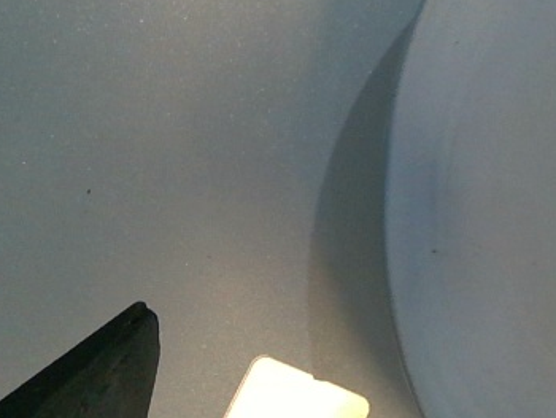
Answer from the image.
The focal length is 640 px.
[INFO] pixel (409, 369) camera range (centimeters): 14.7
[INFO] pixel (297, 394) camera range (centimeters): 15.3
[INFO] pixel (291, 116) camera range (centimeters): 15.1
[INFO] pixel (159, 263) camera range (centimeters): 14.9
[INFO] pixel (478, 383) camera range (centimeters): 15.7
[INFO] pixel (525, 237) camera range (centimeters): 16.0
